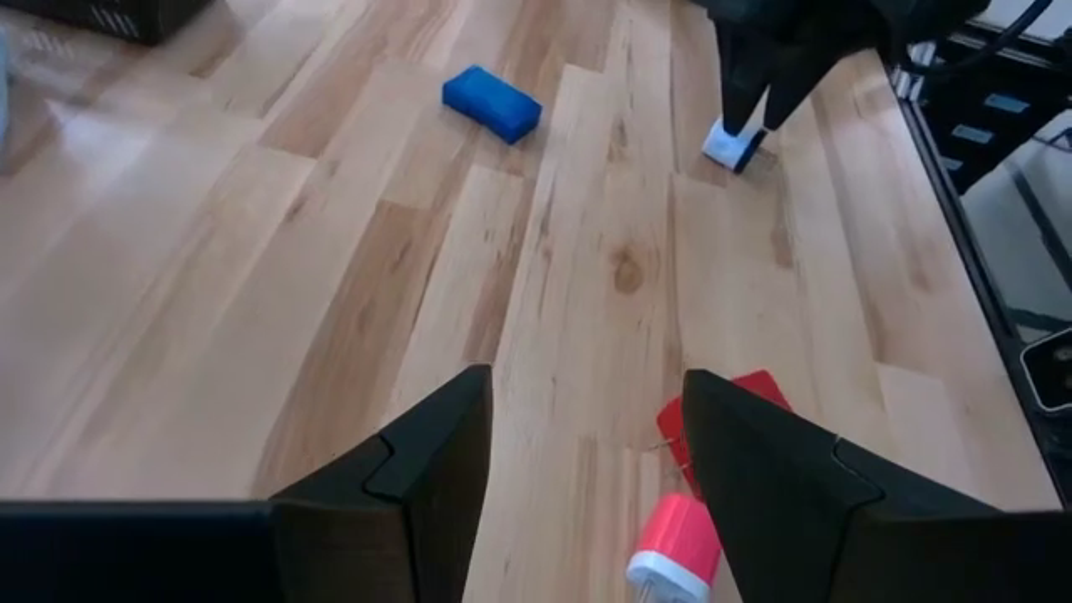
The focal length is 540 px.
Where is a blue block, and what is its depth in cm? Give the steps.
Position in the image: (481, 97)
Opposite edges: (453, 79), (533, 128)
Span in pixels = √((533 - 453)² + (128 - 79)²) = 94 px
Real span ≈ 6.3 cm
Depth = focal length · real span / span in pixels = 540 · 6.3 / 94 = 36.2 cm
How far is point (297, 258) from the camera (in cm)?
28.3
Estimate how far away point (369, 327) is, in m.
0.269
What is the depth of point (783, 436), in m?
0.075
